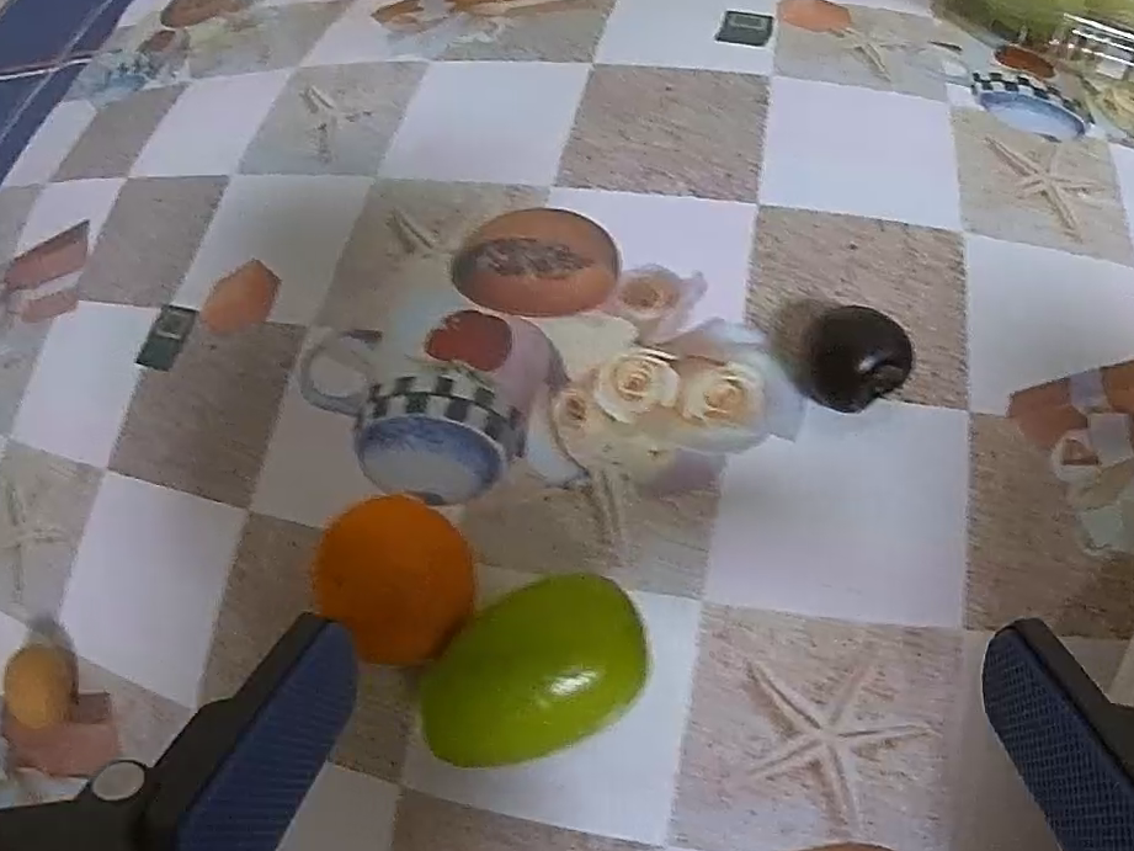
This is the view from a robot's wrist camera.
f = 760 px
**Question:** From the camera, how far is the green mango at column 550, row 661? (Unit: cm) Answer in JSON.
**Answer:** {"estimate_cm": 14.6}

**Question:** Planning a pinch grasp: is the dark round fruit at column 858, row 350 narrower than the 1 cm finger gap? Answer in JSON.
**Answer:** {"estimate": false}

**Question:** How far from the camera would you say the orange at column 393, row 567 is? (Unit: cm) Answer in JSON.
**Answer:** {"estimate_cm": 15.5}

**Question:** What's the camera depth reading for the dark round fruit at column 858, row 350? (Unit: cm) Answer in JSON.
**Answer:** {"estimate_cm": 18.5}

